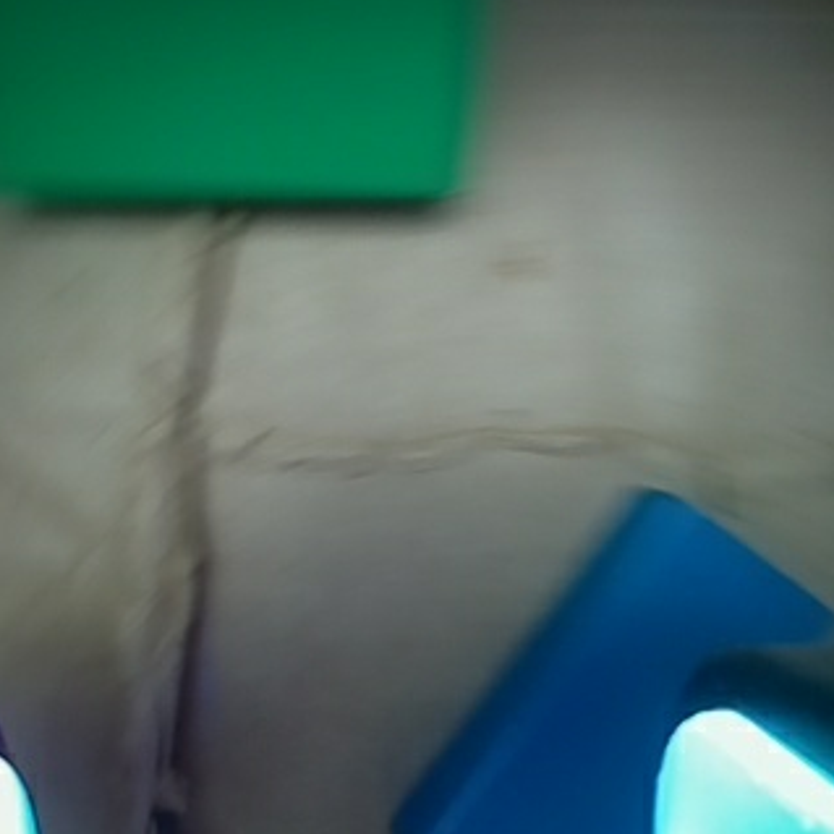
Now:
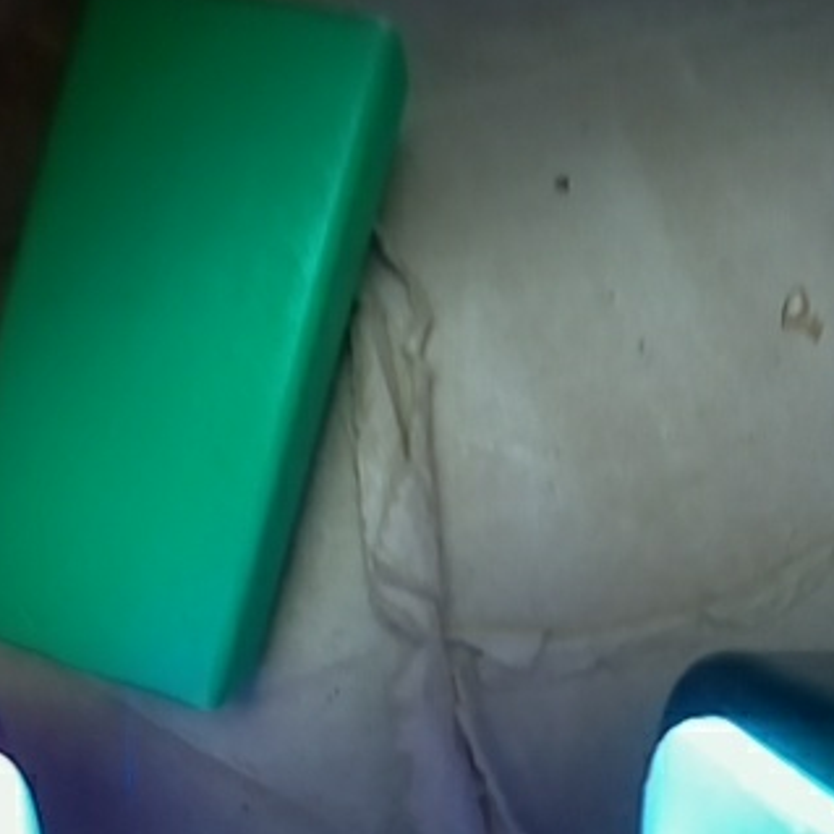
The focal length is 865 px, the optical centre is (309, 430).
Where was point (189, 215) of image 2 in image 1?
[54, 66]
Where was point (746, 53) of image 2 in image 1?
[551, 40]
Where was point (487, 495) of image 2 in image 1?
[246, 329]
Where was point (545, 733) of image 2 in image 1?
[239, 504]
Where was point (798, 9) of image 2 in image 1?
[605, 15]
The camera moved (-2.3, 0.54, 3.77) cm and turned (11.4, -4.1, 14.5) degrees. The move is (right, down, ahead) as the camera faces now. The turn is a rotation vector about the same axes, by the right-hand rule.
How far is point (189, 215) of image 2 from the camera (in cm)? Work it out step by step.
Same point in image 1: (54, 66)
Lens distortion: small
Without the rotation = (54, 66) rotated by (-11.4, 4.1, -14.5) degrees = (75, 320)
Parallax in x = 75 − 189 = -114 px
Pixels from centre = 75 − 309 = -234 px
Depth = (focal length × move right − pixels from centre × move ahead) / parallax = (865 × (-2.3) − (-234) × 3.77) / (-114) = (-1989.5 − (-882.18)) / (-114) = -1107.32 / (-114) = 9.7 cm
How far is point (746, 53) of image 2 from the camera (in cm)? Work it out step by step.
Same point in image 1: (551, 40)
Lens distortion: too large to triangulate
Estimated depth ≈ 11.5 cm
